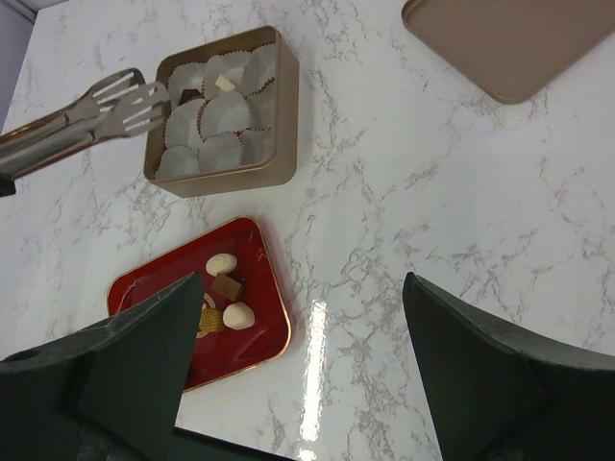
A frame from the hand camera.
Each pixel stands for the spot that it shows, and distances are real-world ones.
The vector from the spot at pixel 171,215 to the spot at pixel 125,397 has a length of 17.6 inches.
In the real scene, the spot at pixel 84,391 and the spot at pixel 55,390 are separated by 0.3 inches, point to point.
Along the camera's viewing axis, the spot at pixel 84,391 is 2.8 inches out.
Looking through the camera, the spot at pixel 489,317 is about 3.8 inches away.
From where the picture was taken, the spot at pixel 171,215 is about 20.0 inches away.
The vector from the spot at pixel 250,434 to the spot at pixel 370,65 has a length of 17.3 inches.
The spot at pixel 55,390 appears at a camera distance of 2.5 inches.
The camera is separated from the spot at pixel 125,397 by 3.4 inches.
